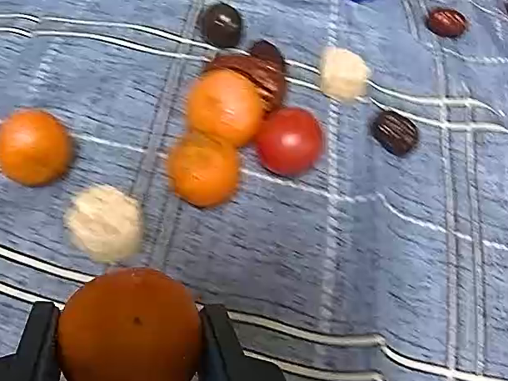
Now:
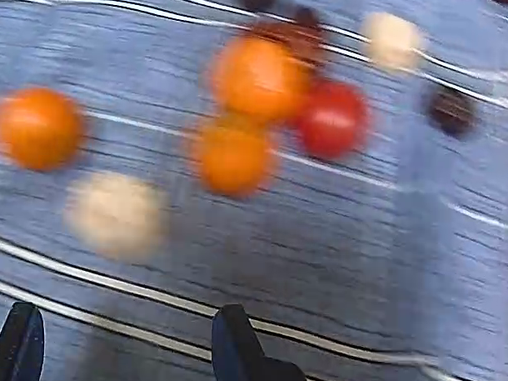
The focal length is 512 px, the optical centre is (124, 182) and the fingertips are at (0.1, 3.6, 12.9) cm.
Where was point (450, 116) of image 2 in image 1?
[394, 136]
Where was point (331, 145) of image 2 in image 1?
[290, 163]
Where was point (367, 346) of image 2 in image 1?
[326, 332]
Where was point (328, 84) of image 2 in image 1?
[286, 110]
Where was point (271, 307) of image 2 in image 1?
[242, 300]
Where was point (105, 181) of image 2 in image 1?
[91, 194]
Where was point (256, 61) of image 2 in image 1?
[222, 90]
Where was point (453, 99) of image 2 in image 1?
[397, 122]
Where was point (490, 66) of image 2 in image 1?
[431, 92]
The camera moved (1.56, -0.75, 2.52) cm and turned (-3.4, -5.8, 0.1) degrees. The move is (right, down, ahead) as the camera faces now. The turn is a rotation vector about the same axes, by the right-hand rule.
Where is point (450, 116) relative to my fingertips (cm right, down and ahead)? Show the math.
Match in image 1: (394, 136)
Lens distortion: too large to triangulate
Depth ≈ 18.5 cm
Right of the camera ≈ 13.9 cm
Down from the camera ≈ -2.8 cm
Offset = (right, down, depth) − fingertips = (13.9, -2.8, 18.5) − (0.1, 3.6, 12.9) = (13.8, -6.4, 5.6) cm
Between the fingers? no
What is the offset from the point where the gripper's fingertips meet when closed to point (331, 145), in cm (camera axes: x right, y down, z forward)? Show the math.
Match in image 1: (290, 163)
Lens distortion: too large to triangulate
Depth ≈ 18.2 cm
Right of the camera ≈ 7.8 cm
Down from the camera ≈ -1.4 cm
Offset = (right, down, depth) − fingertips = (7.8, -1.4, 18.2) − (0.1, 3.6, 12.9) = (7.7, -5.0, 5.3) cm
Between the fingers? no
